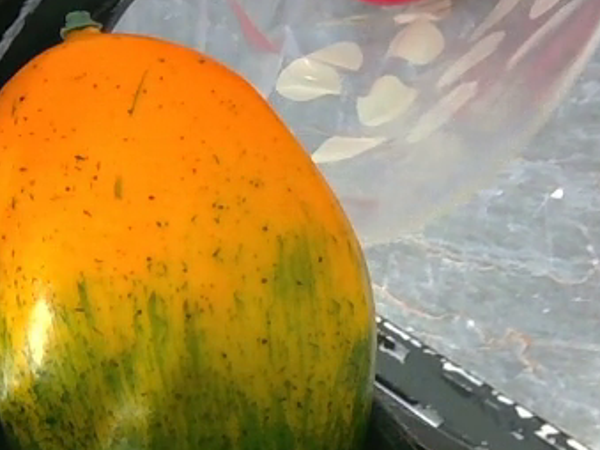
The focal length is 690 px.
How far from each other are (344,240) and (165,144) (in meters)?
0.03

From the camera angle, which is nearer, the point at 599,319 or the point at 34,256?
the point at 34,256

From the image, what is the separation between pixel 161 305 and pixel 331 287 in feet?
0.08

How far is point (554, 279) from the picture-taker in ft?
1.28

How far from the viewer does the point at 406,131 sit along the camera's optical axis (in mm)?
409

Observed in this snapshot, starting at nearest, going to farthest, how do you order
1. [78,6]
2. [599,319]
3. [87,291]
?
1. [87,291]
2. [78,6]
3. [599,319]

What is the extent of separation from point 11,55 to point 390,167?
0.29 meters

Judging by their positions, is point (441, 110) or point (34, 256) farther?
point (441, 110)

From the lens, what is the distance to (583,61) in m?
0.35

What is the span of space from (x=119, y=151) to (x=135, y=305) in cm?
2.1

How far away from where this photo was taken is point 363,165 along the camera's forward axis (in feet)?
1.41

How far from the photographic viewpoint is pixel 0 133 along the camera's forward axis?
10.2 cm

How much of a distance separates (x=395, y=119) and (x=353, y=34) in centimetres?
5.3

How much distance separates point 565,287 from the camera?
1.276 ft

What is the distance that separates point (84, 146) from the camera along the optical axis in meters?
0.10

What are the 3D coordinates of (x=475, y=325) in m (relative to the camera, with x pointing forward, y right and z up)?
(0.424, 0.102, -0.060)

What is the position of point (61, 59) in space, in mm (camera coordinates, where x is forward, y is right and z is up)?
(105, -37, 25)

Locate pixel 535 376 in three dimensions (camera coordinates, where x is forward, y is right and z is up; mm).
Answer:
(414, 135, -88)

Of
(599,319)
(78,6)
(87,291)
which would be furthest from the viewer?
(599,319)

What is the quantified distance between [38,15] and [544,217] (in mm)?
299

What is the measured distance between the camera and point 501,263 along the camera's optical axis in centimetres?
40.3

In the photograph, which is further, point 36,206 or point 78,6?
point 78,6

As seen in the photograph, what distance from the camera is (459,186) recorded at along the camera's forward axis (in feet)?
1.32
